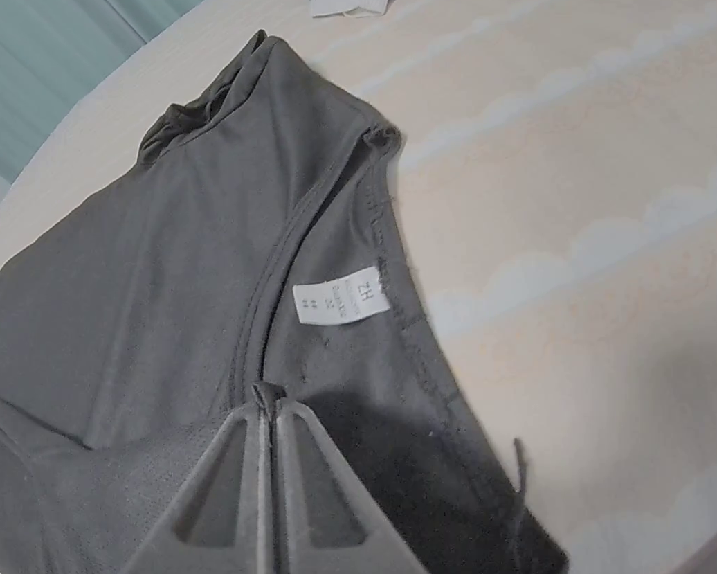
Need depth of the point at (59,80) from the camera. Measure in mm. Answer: 1204 mm
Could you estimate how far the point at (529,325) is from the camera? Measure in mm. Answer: 108 mm
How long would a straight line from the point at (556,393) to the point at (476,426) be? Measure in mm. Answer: 23 mm
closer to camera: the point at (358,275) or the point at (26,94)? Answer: The point at (358,275)
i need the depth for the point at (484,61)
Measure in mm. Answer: 168 mm
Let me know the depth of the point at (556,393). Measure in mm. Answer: 97 mm
